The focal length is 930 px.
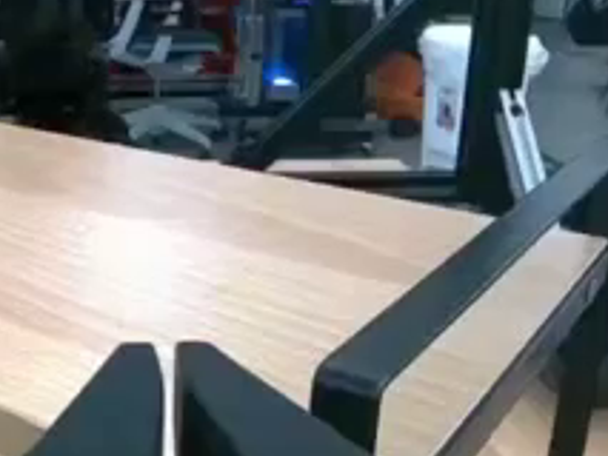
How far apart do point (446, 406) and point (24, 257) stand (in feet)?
0.423

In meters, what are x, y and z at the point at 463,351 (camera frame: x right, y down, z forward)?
(0.037, 0.030, 0.241)

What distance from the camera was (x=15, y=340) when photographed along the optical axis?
220 mm

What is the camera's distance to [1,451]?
188 millimetres

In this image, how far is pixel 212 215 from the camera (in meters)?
0.325

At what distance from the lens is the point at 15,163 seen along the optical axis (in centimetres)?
36.6

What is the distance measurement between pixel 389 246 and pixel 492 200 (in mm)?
504

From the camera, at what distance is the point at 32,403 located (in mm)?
193

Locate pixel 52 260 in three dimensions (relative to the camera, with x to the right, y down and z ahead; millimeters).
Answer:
(-76, 10, 271)

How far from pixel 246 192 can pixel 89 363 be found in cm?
15.3

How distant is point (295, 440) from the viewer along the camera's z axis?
0.080m

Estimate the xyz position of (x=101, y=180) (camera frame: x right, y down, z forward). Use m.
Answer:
(-0.079, -0.018, 0.355)

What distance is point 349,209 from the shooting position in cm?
34.8

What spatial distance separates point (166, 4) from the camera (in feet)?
12.711

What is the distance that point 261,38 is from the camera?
4019 millimetres

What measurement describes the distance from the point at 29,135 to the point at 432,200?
448 mm

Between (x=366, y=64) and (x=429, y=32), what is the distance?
0.354 ft
